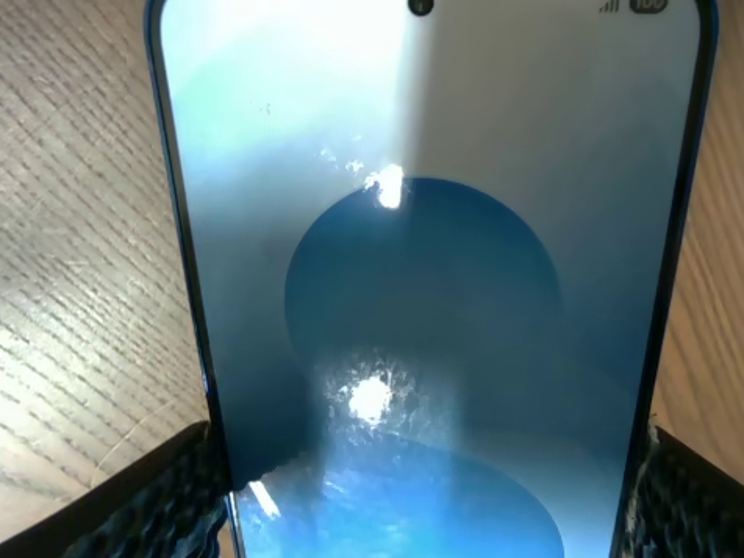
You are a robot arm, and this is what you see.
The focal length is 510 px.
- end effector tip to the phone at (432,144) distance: 5.8 cm
